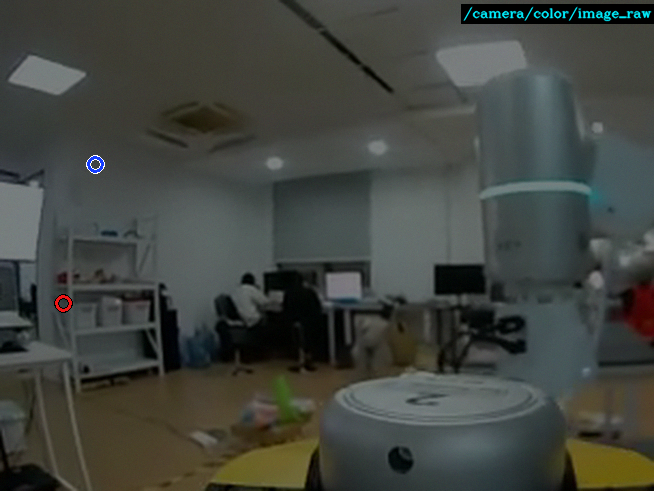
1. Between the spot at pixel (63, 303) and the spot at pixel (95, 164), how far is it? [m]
1.52
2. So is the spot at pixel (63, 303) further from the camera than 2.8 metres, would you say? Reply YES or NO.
YES
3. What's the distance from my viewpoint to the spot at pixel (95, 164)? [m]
4.59
